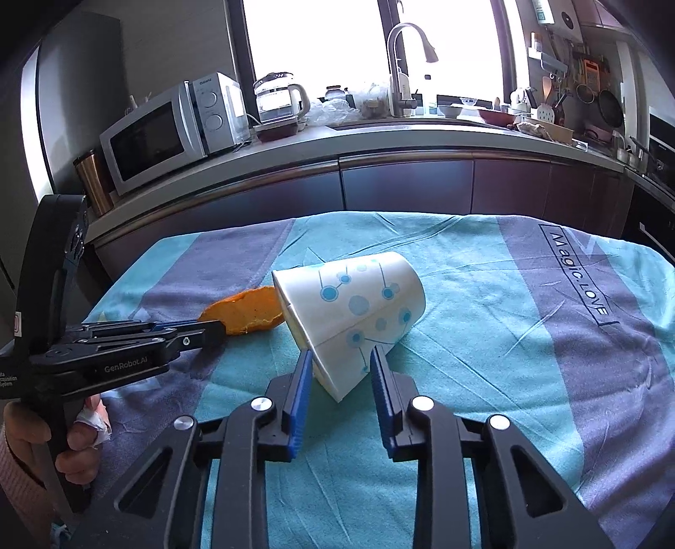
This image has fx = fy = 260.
If you measured from the camera, would the cup at column 359, row 303 or the peel at column 249, row 313 be closer?
The cup is the nearer one.

If you measured from the camera, would pixel column 479, row 318 or pixel column 409, row 382 be closer?
Pixel column 409, row 382 is the nearer one.

If you measured from the camera, would pixel column 174, row 228 or pixel column 449, row 122 be closer?
Pixel column 174, row 228 is the nearer one.

If you measured from the camera, would pixel column 402, row 285 or the microwave at column 168, row 135 be closer?
Pixel column 402, row 285 is the nearer one.

